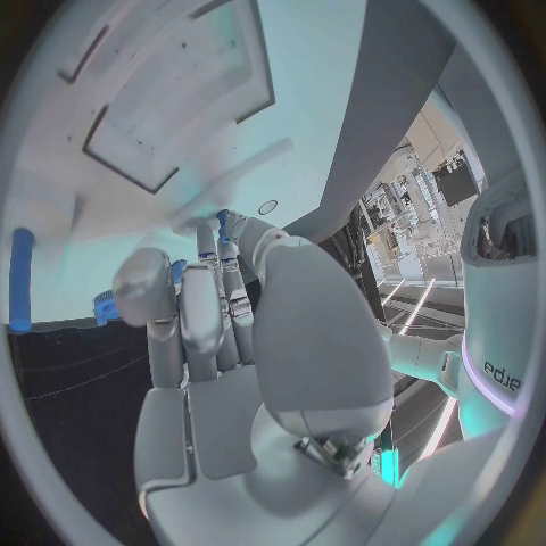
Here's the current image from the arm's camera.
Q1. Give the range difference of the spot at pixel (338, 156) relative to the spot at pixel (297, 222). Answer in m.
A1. -0.129 m

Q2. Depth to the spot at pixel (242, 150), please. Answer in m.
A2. 0.087 m

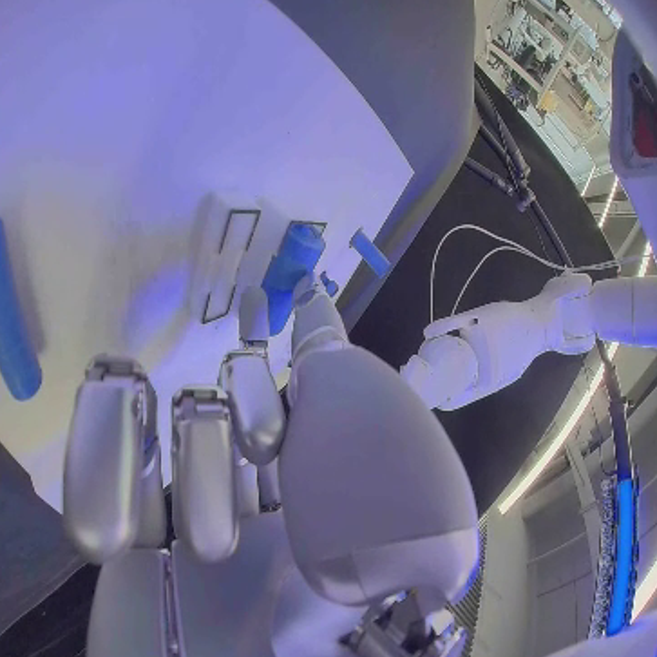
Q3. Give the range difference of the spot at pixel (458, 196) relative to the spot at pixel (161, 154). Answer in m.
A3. 0.542 m

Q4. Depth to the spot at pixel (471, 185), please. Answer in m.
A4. 0.591 m

